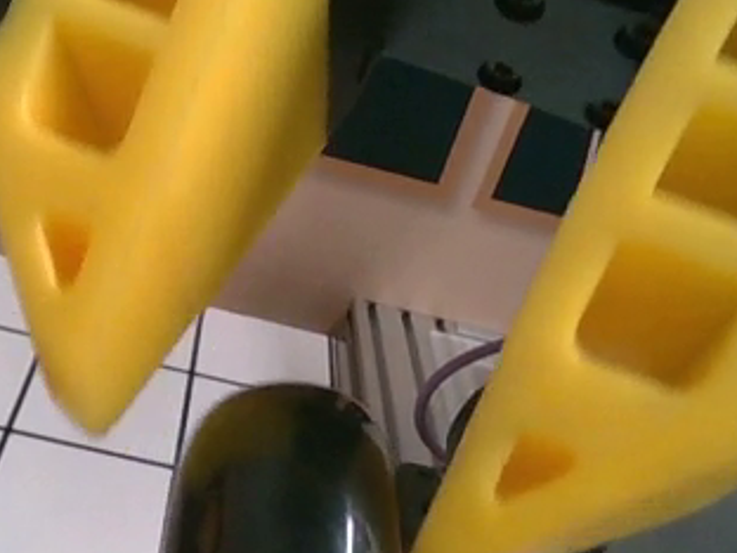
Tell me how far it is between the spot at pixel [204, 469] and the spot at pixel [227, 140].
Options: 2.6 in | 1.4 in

1.4 in

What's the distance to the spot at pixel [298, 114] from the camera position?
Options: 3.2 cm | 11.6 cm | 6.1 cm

11.6 cm

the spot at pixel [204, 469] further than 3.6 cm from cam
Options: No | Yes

Yes

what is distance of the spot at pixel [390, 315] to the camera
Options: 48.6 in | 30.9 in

30.9 in

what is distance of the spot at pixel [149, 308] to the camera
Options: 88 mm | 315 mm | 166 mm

88 mm

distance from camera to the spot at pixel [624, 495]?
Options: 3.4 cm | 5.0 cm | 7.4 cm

7.4 cm

